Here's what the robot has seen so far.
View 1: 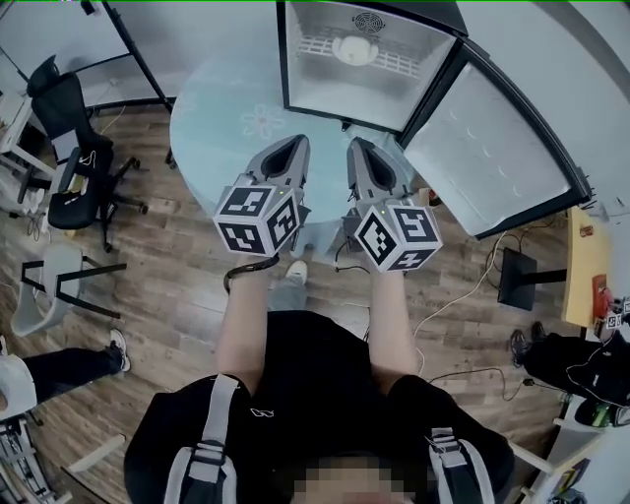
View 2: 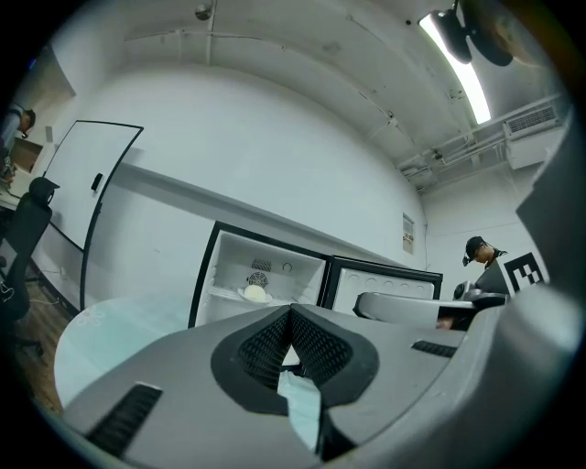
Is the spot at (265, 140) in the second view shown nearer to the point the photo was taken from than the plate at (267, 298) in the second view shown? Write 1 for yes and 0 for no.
0
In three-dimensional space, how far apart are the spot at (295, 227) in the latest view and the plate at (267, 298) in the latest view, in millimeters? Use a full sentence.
distance from the spot at (295, 227) in the latest view to the plate at (267, 298) in the latest view is roughly 718 mm
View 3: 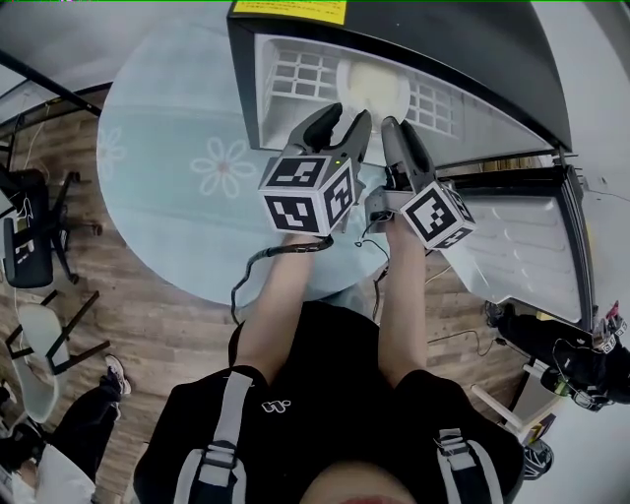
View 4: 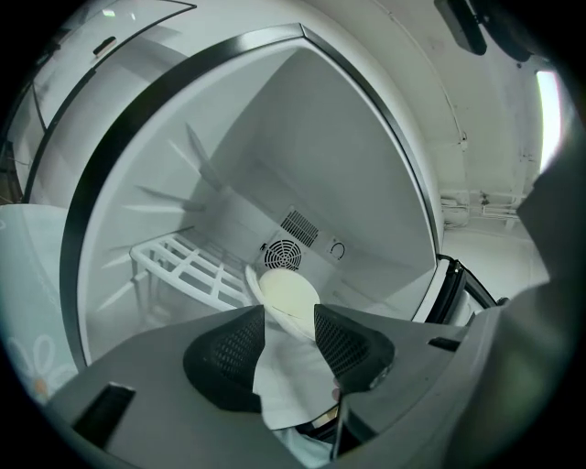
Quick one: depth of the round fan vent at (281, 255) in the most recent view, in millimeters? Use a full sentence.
The distance between the lens and the round fan vent at (281, 255) in the most recent view is 277 mm.
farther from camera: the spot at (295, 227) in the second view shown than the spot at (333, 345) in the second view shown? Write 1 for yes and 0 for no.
1
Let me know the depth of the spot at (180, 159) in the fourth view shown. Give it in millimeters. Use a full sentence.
The camera sees the spot at (180, 159) in the fourth view shown at a depth of 66 mm.
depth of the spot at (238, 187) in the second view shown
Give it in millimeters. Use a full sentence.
The spot at (238, 187) in the second view shown is at a depth of 869 mm.
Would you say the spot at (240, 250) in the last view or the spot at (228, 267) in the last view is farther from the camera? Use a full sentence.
Between the spot at (228, 267) in the last view and the spot at (240, 250) in the last view, the one that lies farther from the camera is the spot at (240, 250) in the last view.
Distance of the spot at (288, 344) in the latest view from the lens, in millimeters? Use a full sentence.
From where the picture was taken, the spot at (288, 344) in the latest view is about 308 mm away.
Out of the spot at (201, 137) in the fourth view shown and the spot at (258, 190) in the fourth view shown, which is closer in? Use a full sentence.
Of the spot at (258, 190) in the fourth view shown and the spot at (201, 137) in the fourth view shown, the one nearer the lens is the spot at (201, 137) in the fourth view shown.
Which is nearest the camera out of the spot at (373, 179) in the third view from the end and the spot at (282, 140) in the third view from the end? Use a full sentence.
Of the spot at (373, 179) in the third view from the end and the spot at (282, 140) in the third view from the end, the lower depth value goes to the spot at (282, 140) in the third view from the end.
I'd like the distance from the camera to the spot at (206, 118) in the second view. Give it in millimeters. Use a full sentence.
From the lens, the spot at (206, 118) in the second view is about 810 mm away.
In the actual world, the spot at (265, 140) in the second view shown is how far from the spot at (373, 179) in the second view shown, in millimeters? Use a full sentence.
Between the spot at (265, 140) in the second view shown and the spot at (373, 179) in the second view shown, the distance is 1279 mm.
